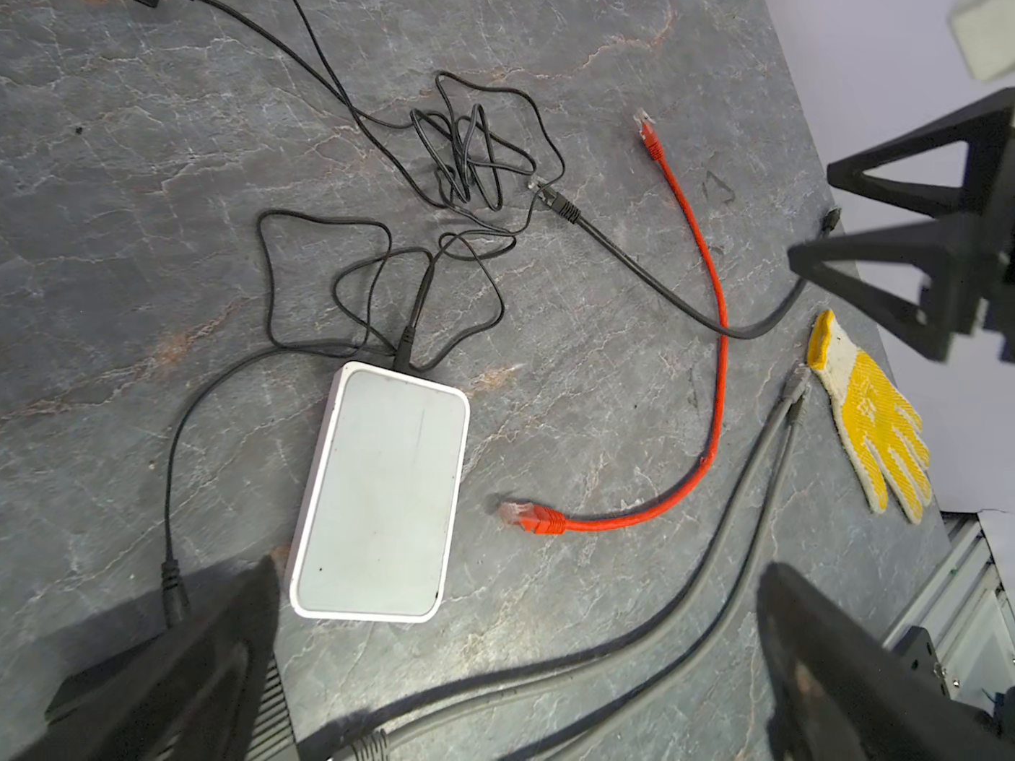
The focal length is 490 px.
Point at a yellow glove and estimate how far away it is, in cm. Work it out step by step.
Pixel: (878, 422)
Edge pixels: (827, 310), (921, 518)
Span in the image = sqrt((921 - 827)^2 + (518 - 310)^2) = 228 px
Real span ≈ 23.1 cm
Distance from the camera = focal length * real span / span in the image = 490 * 23.1 / 228 = 49.6 cm
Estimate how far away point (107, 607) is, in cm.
19.0
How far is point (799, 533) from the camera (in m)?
0.412
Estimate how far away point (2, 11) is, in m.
0.216
